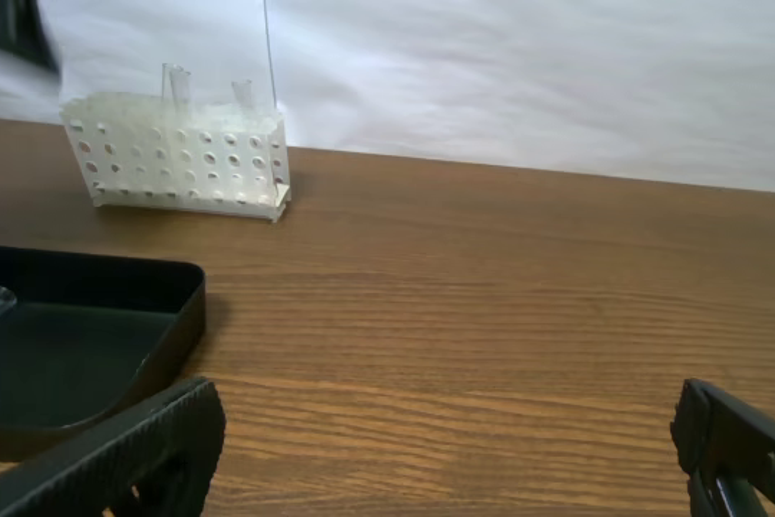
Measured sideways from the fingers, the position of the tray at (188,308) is seventeen centimetres to the left.
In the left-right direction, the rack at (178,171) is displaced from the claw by twenty-six centimetres to the left.
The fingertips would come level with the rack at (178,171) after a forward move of thirty-four centimetres.
